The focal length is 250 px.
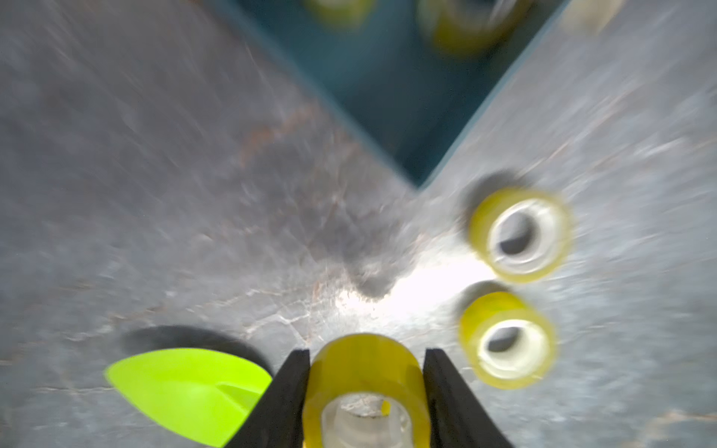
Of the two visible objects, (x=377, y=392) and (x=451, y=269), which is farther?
(x=451, y=269)

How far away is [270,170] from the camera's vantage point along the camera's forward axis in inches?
5.65

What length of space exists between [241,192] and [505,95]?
0.152 meters

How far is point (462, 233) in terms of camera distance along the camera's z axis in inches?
5.72

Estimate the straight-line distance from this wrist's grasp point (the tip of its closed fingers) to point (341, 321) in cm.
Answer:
6.7

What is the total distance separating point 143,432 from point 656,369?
355 millimetres

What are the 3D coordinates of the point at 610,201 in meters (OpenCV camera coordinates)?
(0.136, -0.010, 0.137)

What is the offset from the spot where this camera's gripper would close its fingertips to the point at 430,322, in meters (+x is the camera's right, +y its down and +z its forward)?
(0.043, 0.009, 0.062)

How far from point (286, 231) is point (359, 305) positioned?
6.2cm

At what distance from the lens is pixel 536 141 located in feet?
0.438

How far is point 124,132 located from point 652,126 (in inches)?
11.23

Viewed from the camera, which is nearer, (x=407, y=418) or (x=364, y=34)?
(x=407, y=418)

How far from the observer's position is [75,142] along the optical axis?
0.146m

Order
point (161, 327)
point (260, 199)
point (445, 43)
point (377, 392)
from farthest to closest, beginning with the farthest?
point (161, 327) > point (260, 199) > point (445, 43) > point (377, 392)

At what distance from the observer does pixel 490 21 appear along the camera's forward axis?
110mm

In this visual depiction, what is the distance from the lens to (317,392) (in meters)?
0.070

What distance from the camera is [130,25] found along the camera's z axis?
132 millimetres

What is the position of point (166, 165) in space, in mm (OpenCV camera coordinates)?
(-113, -30, 146)

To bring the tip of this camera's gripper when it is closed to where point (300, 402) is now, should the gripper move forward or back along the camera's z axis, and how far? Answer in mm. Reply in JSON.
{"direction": "back", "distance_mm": 19}

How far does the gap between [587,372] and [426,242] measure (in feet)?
0.431

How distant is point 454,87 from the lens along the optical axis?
129mm

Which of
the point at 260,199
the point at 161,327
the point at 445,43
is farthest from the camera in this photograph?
the point at 161,327

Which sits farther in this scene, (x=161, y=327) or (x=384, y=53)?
(x=161, y=327)

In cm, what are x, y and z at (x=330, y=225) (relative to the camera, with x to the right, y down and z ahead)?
(-1.9, 0.3, 14.8)

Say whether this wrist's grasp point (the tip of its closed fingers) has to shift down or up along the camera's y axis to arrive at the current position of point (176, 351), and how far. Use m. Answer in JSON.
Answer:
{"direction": "down", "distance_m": 0.027}

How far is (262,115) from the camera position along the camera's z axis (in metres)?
0.137

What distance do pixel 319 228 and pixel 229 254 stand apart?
0.193ft
